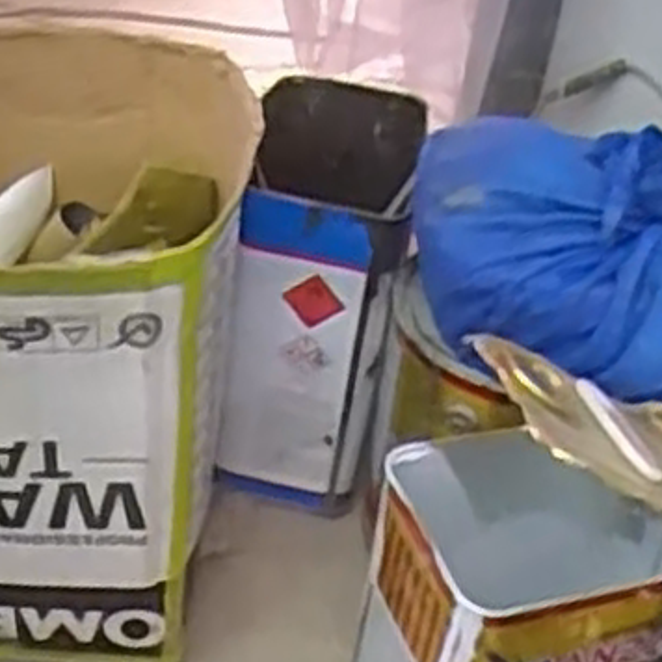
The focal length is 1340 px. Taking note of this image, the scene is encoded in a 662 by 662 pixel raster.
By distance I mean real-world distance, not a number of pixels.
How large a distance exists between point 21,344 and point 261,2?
0.877 metres

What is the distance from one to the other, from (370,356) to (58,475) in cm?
23.1

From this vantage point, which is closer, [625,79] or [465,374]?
[465,374]

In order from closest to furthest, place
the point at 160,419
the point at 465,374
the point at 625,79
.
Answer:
the point at 160,419 < the point at 465,374 < the point at 625,79

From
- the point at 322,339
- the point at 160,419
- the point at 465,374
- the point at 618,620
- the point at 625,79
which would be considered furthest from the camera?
the point at 625,79

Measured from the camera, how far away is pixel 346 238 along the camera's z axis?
782 millimetres

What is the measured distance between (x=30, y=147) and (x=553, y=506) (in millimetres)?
388

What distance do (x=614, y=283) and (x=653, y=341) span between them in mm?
35

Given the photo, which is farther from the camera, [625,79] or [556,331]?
[625,79]

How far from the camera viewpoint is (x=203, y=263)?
0.664m

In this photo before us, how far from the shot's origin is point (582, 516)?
724 millimetres

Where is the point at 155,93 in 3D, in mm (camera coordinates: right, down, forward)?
(-106, -143, 799)

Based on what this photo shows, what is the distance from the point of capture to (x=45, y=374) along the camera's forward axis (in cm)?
65.2

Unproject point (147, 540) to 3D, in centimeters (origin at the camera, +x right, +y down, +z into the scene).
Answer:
(-10.1, 11.5, 74.1)

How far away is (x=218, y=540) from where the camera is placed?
35.45 inches

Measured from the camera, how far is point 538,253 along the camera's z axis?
705mm

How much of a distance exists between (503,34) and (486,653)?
1.583ft

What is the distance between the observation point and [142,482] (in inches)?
27.99

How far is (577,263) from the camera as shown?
696 millimetres

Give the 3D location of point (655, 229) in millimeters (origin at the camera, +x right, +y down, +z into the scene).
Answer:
(165, -52, 689)

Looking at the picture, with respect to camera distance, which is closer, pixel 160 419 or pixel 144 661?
pixel 160 419

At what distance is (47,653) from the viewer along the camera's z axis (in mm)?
803

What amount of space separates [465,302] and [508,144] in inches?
3.53
